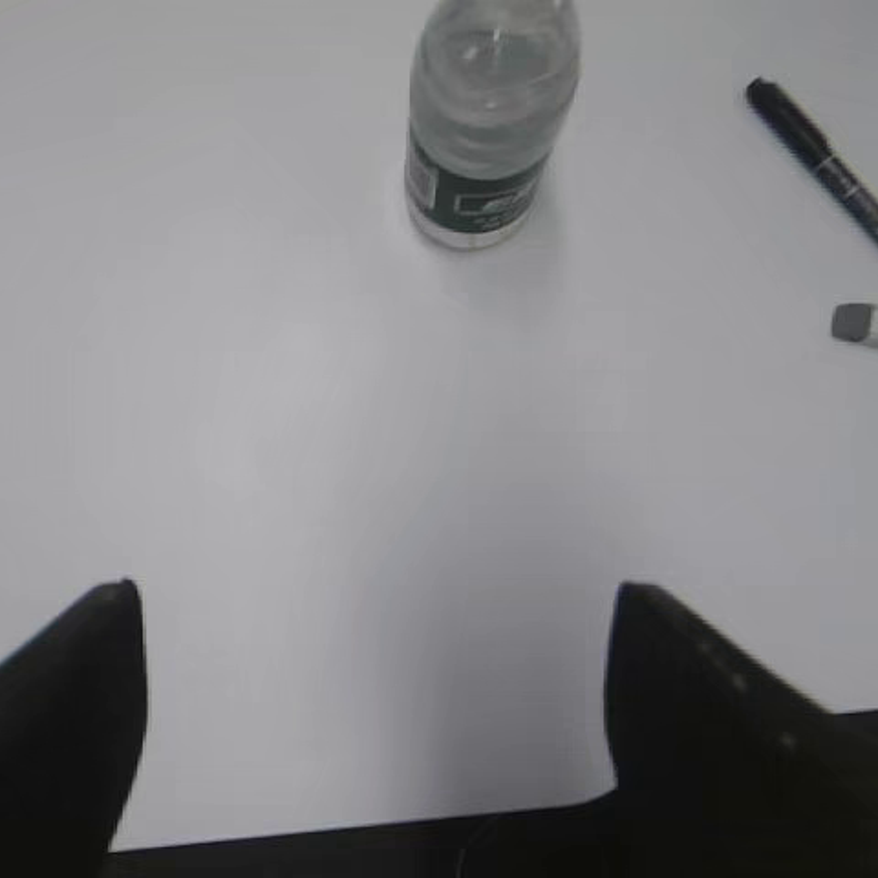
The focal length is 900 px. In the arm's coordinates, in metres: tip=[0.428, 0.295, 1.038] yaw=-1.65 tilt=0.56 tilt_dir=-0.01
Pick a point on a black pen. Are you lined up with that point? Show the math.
Black pen: at (772, 101)
Spot straight below the gripper: (387, 607)
Error right in the picture ≈ 0.175 m
Error up in the picture ≈ 0.227 m
Picture right, in the arm's axes = (cos(yaw), sin(yaw)) = (cos(-1.65), sin(-1.65)) = (-0.079, -0.997)
Picture up, in the arm's axes = (-sin(yaw), cos(yaw)) = (0.997, -0.079)
Move = error right · picture right + error up · picture up = 0.175 · (-0.079, -0.997) + 0.227 · (0.997, -0.079) = (0.212, -0.192) m
Goal = tip + move = (0.428, 0.295) + (0.212, -0.192) = (0.640, 0.103) m
Distance to move = √(0.212² + (-0.192)²) = 0.286 m
Lined up (within 0.02 m)? 0.286 ≥ 0.02, so no
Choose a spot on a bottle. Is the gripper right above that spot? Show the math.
Bottle: at (494, 68)
Spot straight below the gripper: (387, 607)
Error right in the picture ≈ 0.035 m
Error up in the picture ≈ 0.172 m
Picture right, in the arm's axes = (cos(yaw), sin(yaw)) = (cos(-1.65), sin(-1.65)) = (-0.079, -0.997)
Picture up, in the arm's axes = (-sin(yaw), cos(yaw)) = (0.997, -0.079)
Move = error right · picture right + error up · picture up = 0.035 · (-0.079, -0.997) + 0.172 · (0.997, -0.079) = (0.169, -0.048) m
Goal = tip + move = (0.428, 0.295) + (0.169, -0.048) = (0.597, 0.247) m
Distance to move = √(0.169² + (-0.048)²) = 0.176 m
Lined up (within 0.02 m)? 0.176 ≥ 0.02, so no
